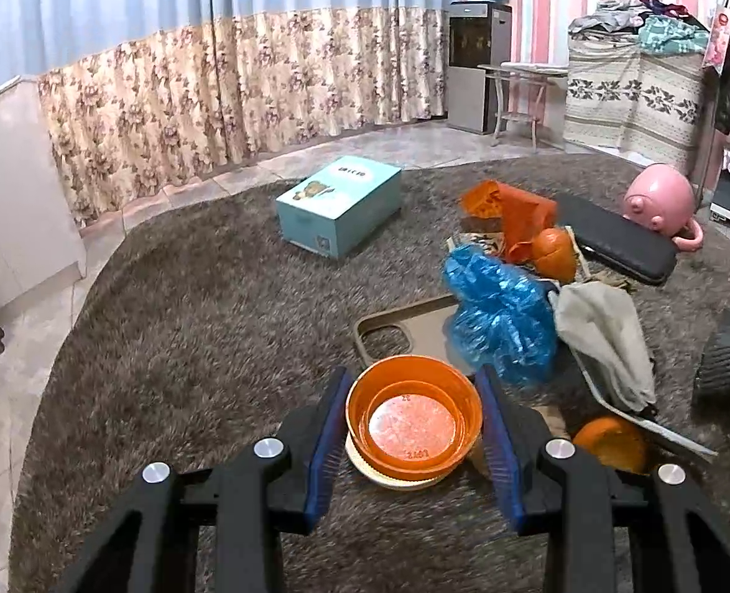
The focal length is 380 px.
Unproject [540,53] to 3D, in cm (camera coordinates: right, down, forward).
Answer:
(119.1, -172.2, 211.1)

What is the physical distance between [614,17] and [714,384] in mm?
2092

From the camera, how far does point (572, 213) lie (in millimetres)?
348

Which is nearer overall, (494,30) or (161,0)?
(161,0)

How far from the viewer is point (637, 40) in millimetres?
1211

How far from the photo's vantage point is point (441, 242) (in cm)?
34.5

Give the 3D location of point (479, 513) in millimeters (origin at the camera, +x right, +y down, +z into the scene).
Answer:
(51, 104, 157)

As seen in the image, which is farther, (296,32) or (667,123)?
(296,32)

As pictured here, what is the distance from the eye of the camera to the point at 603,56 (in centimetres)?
142.9

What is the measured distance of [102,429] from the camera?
20.1 centimetres

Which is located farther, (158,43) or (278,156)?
(278,156)

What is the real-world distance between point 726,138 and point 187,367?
7.941 ft

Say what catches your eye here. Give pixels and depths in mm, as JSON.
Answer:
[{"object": "phone case", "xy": [407, 328], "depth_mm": 266}, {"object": "orange plastic cup", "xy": [414, 414], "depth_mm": 111}, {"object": "teal box", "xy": [338, 203], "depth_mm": 324}, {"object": "blue plastic bag", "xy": [499, 315], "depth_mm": 220}]

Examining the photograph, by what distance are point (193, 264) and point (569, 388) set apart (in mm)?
330

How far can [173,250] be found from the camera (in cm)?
36.3

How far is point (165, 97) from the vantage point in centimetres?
171.8

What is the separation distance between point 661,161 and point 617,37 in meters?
0.699

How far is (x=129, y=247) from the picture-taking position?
1.252 ft
